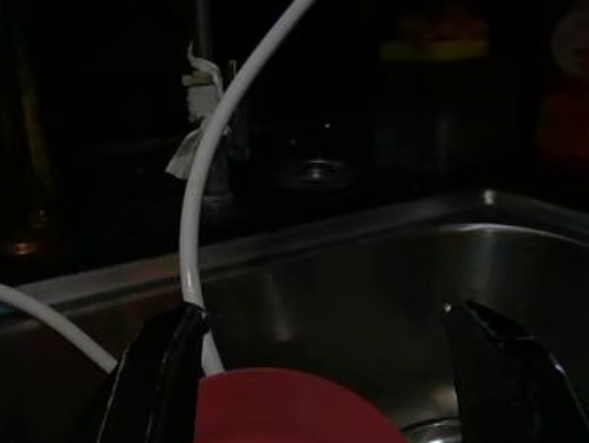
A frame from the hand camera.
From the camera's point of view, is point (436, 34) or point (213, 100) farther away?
point (436, 34)

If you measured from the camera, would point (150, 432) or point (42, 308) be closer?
point (150, 432)

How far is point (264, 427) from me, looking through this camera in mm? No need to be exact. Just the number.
354

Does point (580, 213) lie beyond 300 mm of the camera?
yes

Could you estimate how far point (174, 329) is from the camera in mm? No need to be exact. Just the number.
94

